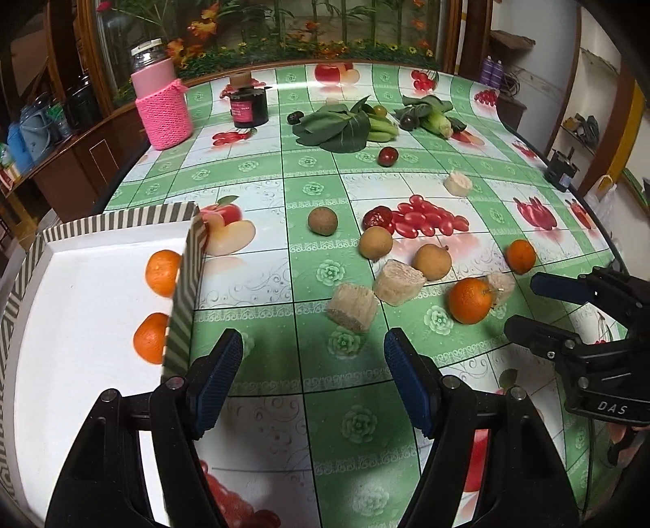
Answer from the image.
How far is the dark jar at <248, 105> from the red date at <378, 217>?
26.9 centimetres.
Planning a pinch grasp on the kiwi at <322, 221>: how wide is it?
2.3 centimetres.
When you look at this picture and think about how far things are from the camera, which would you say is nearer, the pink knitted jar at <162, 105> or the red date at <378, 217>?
The red date.
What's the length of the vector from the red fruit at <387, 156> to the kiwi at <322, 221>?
12.9 centimetres.
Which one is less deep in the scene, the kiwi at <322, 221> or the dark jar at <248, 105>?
The kiwi.
